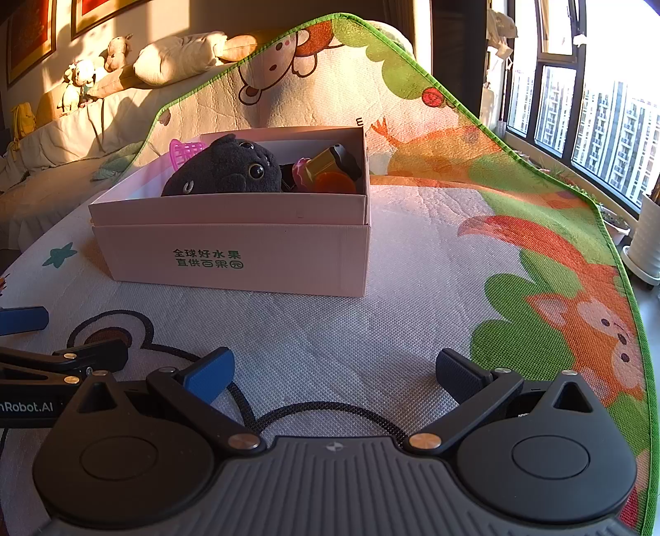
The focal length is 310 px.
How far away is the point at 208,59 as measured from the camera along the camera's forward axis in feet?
2.799

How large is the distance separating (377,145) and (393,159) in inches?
1.87

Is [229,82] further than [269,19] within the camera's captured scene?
No

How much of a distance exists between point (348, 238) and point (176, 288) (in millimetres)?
128

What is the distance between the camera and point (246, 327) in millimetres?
172

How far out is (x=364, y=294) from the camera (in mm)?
194

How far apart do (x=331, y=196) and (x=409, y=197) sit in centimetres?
19.3

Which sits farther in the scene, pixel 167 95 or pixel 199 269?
pixel 167 95

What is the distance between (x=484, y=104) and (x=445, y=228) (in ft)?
4.305

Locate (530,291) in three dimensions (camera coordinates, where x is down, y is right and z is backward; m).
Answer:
(0.010, 0.145, -0.195)

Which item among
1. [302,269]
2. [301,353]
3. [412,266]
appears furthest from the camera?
[412,266]

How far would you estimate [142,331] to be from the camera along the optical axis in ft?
0.543

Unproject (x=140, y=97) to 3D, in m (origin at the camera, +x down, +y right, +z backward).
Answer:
(-0.781, -0.836, -0.956)

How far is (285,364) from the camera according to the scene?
0.498ft

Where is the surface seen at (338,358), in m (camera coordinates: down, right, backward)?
(0.042, 0.002, -0.155)

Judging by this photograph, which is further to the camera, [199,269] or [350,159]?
[350,159]

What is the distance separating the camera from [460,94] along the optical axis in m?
0.919

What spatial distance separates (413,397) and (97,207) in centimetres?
22.2

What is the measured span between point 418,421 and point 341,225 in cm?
10.4

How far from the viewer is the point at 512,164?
434mm

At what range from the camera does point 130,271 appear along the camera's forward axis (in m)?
0.194

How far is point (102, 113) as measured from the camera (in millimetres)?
985

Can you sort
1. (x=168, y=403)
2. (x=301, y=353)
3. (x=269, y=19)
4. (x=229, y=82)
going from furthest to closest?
1. (x=269, y=19)
2. (x=229, y=82)
3. (x=301, y=353)
4. (x=168, y=403)
